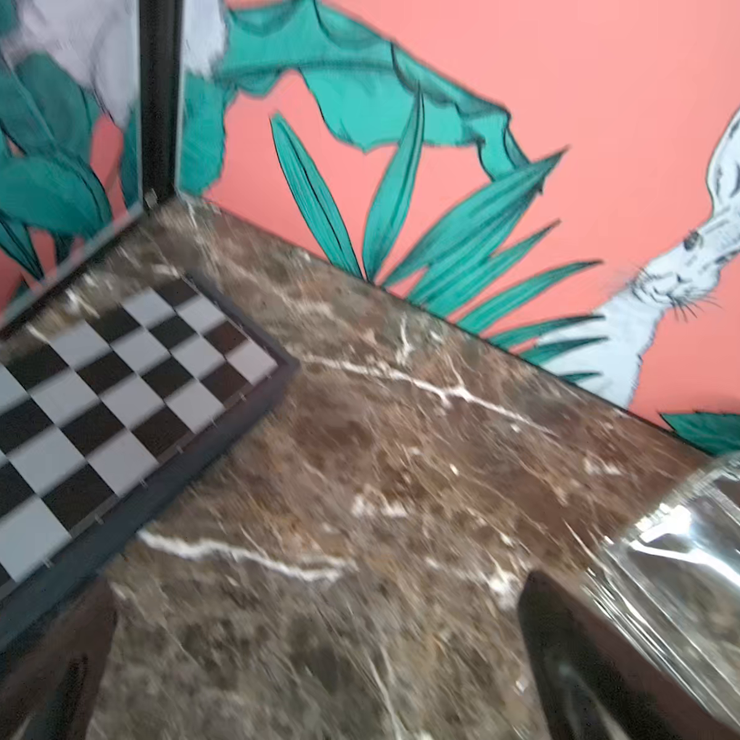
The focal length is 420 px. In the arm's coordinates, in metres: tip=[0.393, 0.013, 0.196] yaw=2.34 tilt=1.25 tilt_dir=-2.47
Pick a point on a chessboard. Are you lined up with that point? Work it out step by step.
Chessboard: pixel (63, 416)
Spot straight below the gripper: (218, 702)
Offset right in the picture ≈ -0.117 m
Offset up in the picture ≈ 0.120 m
Picture right, in the arm's axes = (cos(yaw), sin(yaw)) = (cos(2.34), sin(2.34)) = (-0.696, 0.718)
Picture up, in the arm's axes = (-sin(yaw), cos(yaw)) = (-0.718, -0.696)
Move = offset right × picture right + offset up × picture up = -0.117 × (-0.696, 0.718) + 0.120 × (-0.718, -0.696) = (-0.005, -0.168) m
Goal = tip + move = (0.393, 0.013) + (-0.005, -0.168) = (0.388, -0.155) m
Length of the move = √((-0.005)² + (-0.168)²) = 0.168 m
Lined up (within 0.02 m)? 0.168 ≥ 0.02, so no
